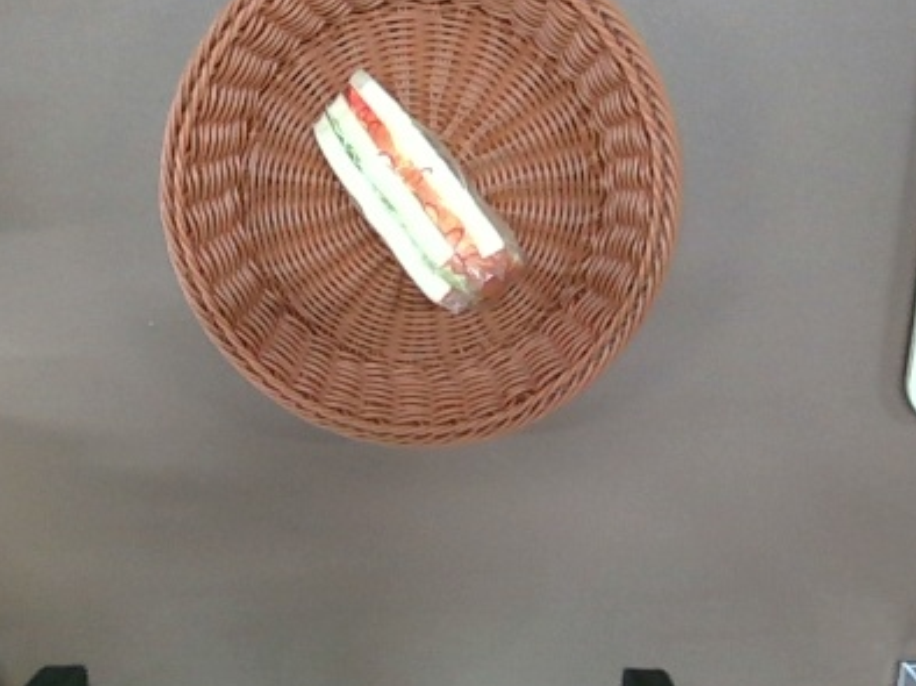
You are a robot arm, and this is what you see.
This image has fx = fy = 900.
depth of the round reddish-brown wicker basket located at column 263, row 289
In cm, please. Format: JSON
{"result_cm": 57}
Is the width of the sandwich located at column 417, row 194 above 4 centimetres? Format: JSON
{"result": true}
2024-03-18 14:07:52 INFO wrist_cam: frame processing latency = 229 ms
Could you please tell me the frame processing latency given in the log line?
229 ms
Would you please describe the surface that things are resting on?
A plain grey surface
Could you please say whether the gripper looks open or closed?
Open
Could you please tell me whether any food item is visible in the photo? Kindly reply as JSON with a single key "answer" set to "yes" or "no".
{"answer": "yes"}
